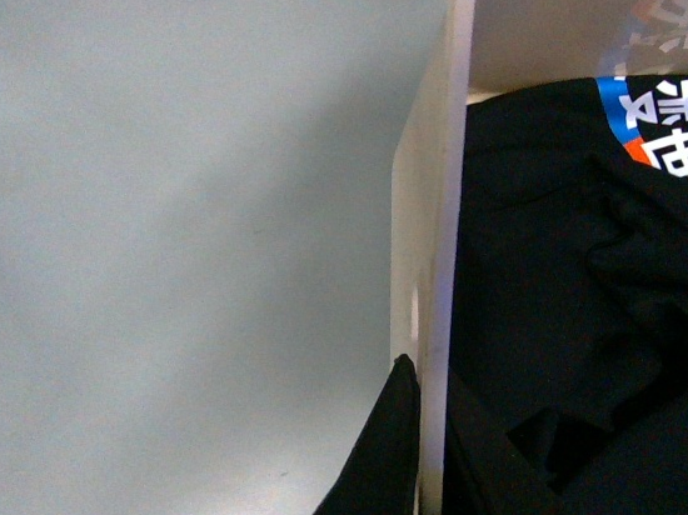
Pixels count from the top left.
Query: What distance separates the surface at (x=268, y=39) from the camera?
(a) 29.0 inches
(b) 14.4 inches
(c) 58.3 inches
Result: b
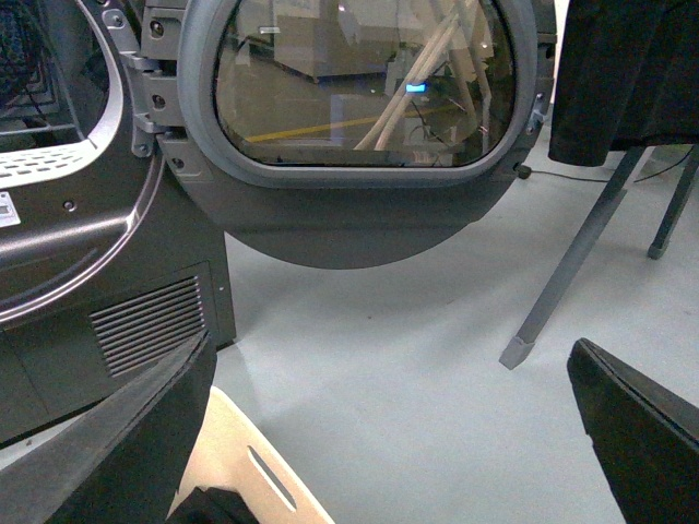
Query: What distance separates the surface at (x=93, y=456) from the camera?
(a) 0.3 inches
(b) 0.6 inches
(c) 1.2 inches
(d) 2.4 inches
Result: d
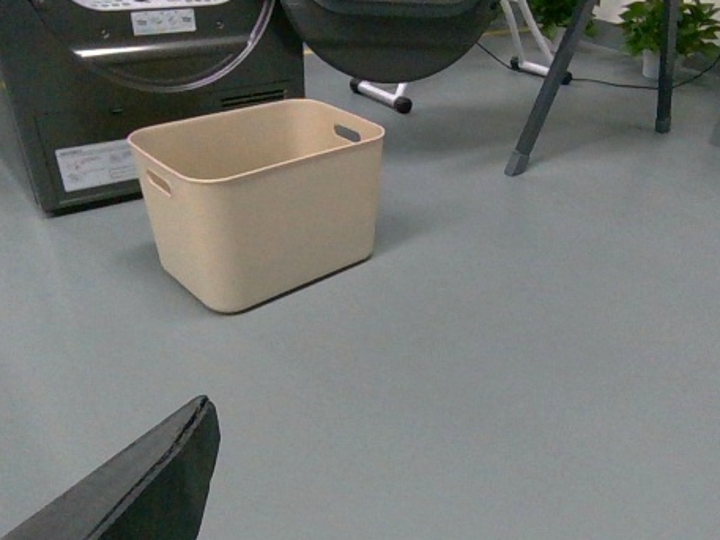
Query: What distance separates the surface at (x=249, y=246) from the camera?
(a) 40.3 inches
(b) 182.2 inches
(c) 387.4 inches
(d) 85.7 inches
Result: a
